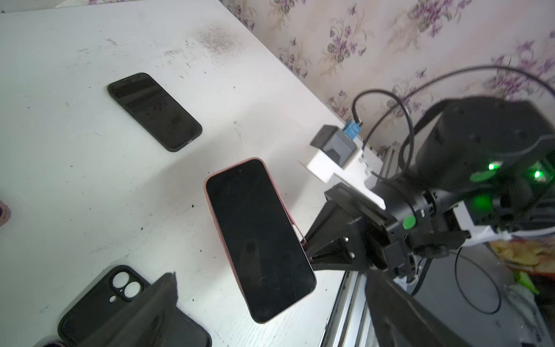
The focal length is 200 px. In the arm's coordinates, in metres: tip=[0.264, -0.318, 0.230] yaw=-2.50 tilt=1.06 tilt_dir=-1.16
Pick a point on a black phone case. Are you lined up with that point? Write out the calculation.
Black phone case: at (91, 312)
Spot straight below the gripper: (210, 293)
Offset right in the picture ≈ -0.124 m
Offset up in the picture ≈ -0.017 m
Picture right, in the arm's axes = (cos(yaw), sin(yaw)) = (cos(-2.50), sin(-2.50)) = (-0.801, -0.598)
Picture up, in the arm's axes = (-sin(yaw), cos(yaw)) = (0.598, -0.801)
Move = offset right × picture right + offset up × picture up = -0.124 × (-0.801, -0.598) + (-0.017) × (0.598, -0.801) = (0.089, 0.088) m
New position = tip + move = (0.264, -0.318) + (0.089, 0.088) = (0.353, -0.230) m
Length of the move = √(0.089² + 0.088²) = 0.125 m
Lined up (within 0.02 m)? 0.125 ≥ 0.02, so no
